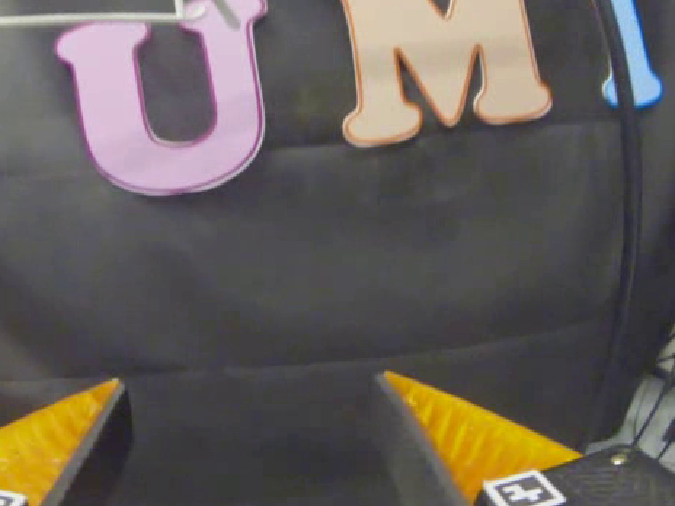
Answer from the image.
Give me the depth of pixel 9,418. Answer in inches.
It's roughly 22.9 in from the lens.
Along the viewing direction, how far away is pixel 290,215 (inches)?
It's 23.8 in away.
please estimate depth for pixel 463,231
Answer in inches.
Looks like 25.6 in.
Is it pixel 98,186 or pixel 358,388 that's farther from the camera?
The farther one is pixel 358,388.
